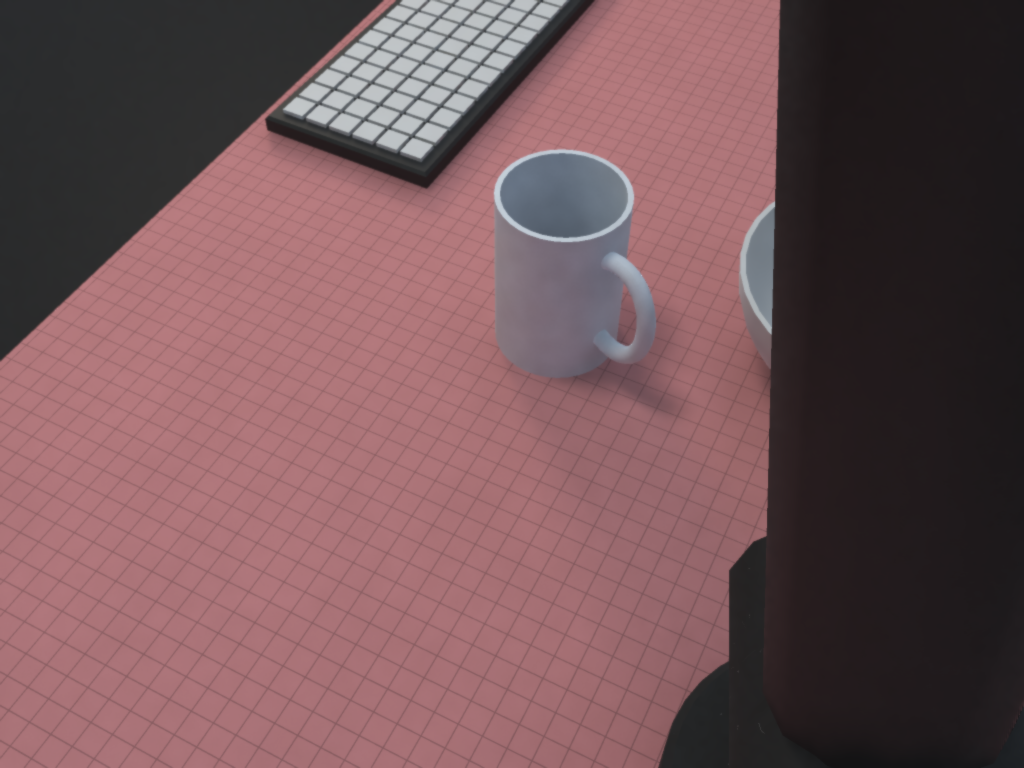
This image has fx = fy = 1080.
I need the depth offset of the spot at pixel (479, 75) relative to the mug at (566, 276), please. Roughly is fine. 22cm.
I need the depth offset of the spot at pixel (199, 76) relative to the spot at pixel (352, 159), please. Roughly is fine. 108cm.
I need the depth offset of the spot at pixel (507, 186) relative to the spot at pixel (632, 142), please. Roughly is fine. -18cm.
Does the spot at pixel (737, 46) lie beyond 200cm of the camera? No.
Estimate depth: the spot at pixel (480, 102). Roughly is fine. 76cm.
